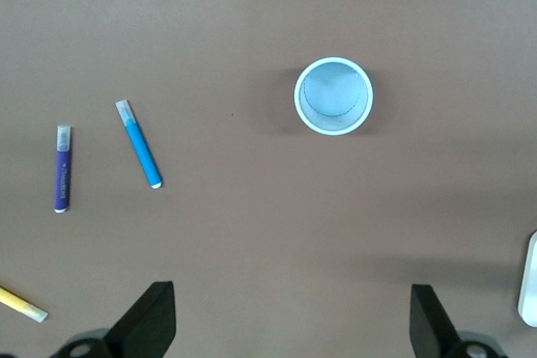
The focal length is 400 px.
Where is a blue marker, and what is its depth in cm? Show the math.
Location: (133, 131)
Endpoints: (120, 100), (157, 187)
Apparent size = √((157 − 120)² + (187 − 100)²) = 95 px
Physical size ≈ 13.3 cm
Distance = focal length × physical size / apparent size = 400 × 13.3 / 95 = 56.0 cm
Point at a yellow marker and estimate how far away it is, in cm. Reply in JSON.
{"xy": [23, 302], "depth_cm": 63.4}
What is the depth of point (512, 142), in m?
0.573
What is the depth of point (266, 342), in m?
0.658
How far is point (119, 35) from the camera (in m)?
0.537
